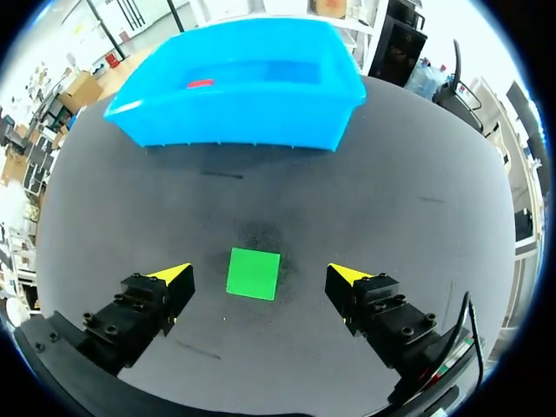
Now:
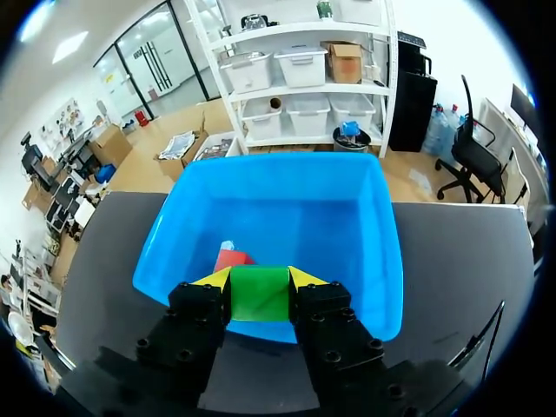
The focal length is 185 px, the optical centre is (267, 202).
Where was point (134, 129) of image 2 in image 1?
[104, 72]
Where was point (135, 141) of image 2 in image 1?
[105, 83]
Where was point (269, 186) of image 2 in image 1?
[238, 49]
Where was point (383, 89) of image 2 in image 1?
[367, 28]
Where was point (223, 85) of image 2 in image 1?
[201, 13]
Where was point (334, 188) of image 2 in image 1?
[296, 51]
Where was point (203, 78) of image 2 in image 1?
[180, 15]
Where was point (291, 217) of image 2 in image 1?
[256, 71]
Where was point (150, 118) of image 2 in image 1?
[121, 59]
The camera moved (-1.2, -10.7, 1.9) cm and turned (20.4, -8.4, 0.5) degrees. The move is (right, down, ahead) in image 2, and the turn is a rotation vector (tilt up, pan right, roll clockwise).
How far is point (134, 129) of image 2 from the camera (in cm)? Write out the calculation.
Same point in image 1: (104, 72)
Lens distortion: too large to triangulate
Estimated depth ≈ 305.1 cm
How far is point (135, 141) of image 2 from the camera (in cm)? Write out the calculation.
Same point in image 1: (105, 83)
Lens distortion: too large to triangulate
Estimated depth ≈ 264.8 cm
